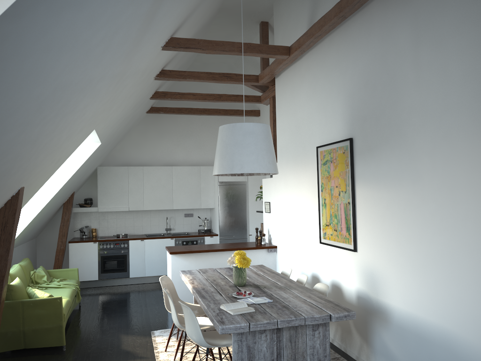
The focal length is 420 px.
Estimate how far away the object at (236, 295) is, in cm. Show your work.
Opposite edges: (231, 295), (246, 295)
Real size ≈ 14.7 cm
Apparent size = 246 − 231 = 15 px
Depth = focal length × real size / apparent size = 420 × 14.7 / 15 = 411.6 cm
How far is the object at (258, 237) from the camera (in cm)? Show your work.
Opposite edges: (257, 227), (258, 244)
Real size ≈ 28.6 cm
Apparent size = √((258 − 257)² + (244 − 227)²) = 17 px
Depth = focal length × real size / apparent size = 420 × 28.6 / 17 = 706.6 cm
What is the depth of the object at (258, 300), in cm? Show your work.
Opposite edges: (244, 301), (272, 300)
Real size ≈ 24.9 cm
Apparent size = √((272 − 244)² + (301 − 300)²) = 28 px
Depth = focal length × real size / apparent size = 420 × 24.9 / 28 = 373.5 cm
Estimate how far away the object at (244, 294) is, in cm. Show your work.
Opposite edges: (233, 295), (252, 294)
Real size ≈ 18.5 cm
Apparent size = √((252 − 233)² + (295 − 294)²) = 19 px
Depth = focal length × real size / apparent size = 420 × 18.5 / 19 = 408.9 cm
